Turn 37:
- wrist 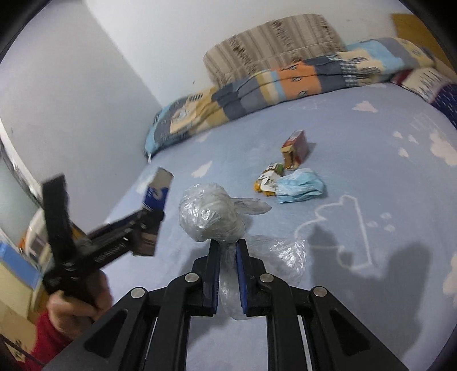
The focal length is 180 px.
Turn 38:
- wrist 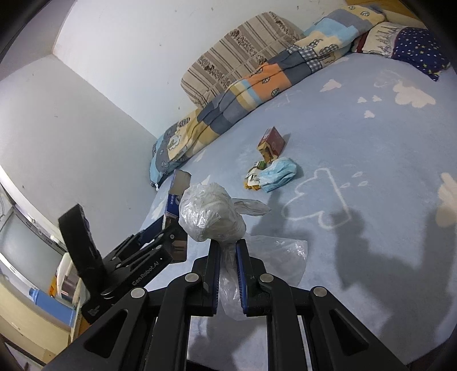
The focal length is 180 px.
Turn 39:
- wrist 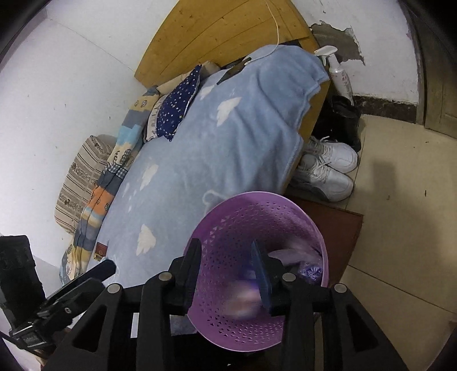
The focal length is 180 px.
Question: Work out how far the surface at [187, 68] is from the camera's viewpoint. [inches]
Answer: Roughly 29.3 in

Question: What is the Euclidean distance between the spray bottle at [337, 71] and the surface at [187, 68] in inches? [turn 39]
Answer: Roughly 29.1 in

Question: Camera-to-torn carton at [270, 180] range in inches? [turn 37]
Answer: Roughly 12.7 in

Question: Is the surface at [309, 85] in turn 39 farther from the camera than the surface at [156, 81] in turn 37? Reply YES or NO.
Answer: NO

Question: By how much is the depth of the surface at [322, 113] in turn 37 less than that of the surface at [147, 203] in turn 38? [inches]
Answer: 24.4 in

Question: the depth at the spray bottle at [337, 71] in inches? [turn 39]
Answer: Roughly 14.4 in

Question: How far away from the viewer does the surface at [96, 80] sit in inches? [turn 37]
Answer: Roughly 27.4 in

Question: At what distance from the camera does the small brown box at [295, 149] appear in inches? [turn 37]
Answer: Roughly 12.6 in

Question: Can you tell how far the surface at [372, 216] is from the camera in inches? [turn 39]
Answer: Roughly 14.4 in

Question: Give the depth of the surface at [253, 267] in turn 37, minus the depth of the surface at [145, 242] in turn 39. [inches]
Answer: -12.0 in

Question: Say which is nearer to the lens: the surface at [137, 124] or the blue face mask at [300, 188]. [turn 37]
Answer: The blue face mask at [300, 188]

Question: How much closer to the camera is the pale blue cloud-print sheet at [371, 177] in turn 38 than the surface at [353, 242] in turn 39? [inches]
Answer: 5.7 in

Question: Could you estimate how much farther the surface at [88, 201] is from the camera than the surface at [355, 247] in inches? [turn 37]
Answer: Roughly 19.9 in

